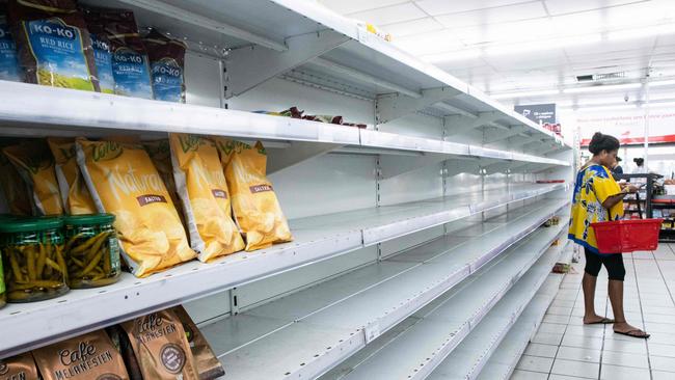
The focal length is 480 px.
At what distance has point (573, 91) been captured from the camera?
38.9ft

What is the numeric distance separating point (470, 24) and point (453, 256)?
4594mm

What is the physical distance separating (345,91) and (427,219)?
32.5 inches

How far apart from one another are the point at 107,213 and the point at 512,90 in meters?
12.1

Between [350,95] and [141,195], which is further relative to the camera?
[350,95]

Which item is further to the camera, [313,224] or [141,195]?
[313,224]

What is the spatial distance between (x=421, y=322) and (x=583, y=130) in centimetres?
1484

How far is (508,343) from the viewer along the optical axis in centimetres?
359

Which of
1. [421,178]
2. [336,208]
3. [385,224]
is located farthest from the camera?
[421,178]

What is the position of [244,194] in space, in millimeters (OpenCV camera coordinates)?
(-244, 12, 1268)

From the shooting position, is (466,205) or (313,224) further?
(466,205)

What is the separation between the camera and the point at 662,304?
525 centimetres

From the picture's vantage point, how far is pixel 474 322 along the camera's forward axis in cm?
260

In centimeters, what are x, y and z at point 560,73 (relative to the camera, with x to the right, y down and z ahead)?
(456, -239, 988)

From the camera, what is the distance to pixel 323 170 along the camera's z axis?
235 centimetres

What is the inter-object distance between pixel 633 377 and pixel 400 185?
7.23ft

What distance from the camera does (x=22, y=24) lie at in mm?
864

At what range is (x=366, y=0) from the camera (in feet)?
18.4

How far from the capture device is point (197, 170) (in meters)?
1.15

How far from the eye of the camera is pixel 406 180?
11.1ft

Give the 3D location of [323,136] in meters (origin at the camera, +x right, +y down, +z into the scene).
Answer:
(-0.04, -0.16, 1.42)

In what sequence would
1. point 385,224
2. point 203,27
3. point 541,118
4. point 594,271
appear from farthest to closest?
point 541,118 → point 594,271 → point 385,224 → point 203,27

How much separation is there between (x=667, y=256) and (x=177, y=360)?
9.21m
